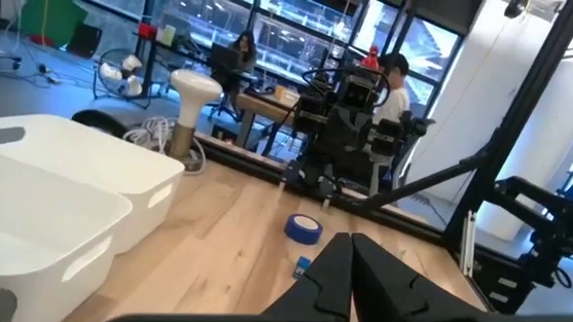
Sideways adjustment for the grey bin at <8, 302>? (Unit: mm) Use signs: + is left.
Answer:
199
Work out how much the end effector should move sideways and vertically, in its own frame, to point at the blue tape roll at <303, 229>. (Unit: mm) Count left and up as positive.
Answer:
39, -193
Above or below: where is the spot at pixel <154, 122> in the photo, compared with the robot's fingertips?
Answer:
above
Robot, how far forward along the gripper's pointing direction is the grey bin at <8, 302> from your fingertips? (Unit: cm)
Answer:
6.6
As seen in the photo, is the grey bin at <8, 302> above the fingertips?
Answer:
no
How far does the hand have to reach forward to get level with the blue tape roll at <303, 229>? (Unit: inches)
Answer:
15.4
